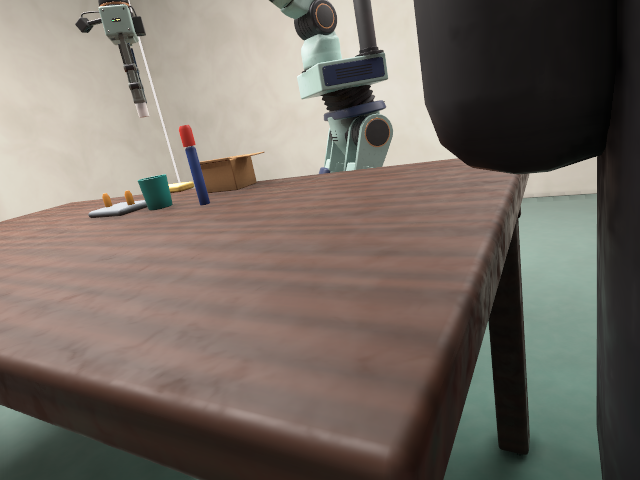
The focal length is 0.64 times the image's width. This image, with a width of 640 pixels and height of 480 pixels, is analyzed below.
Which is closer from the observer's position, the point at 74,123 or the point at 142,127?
the point at 74,123

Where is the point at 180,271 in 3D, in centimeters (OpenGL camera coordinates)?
(-16.8, -3.8, -50.1)

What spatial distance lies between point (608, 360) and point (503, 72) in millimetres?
194

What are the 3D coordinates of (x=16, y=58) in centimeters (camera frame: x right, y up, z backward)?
(-251.9, 150.6, -345.7)

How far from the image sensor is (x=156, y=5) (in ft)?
13.88

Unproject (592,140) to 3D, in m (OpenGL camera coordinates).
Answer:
(0.156, 0.057, -0.238)

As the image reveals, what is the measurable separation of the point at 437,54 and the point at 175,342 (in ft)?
0.91

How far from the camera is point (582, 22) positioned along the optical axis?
8.26 inches

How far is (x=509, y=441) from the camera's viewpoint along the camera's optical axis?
3.394ft

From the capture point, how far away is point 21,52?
3490 millimetres

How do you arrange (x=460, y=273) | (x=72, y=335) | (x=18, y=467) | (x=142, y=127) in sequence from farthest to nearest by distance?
(x=142, y=127)
(x=18, y=467)
(x=72, y=335)
(x=460, y=273)

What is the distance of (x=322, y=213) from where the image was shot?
65.8 centimetres

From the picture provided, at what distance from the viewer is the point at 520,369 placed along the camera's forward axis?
37.73 inches

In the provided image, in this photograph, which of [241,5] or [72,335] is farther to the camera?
[241,5]

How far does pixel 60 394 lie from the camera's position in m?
0.31

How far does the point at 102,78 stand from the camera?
13.469 feet

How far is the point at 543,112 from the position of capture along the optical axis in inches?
9.05

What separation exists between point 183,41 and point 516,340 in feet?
14.35

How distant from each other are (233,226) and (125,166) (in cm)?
413.5

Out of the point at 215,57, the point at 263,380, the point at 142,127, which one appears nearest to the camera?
the point at 263,380

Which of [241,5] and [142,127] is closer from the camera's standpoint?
[241,5]

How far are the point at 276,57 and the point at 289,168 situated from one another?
101.6cm

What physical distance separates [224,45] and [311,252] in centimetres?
411.0
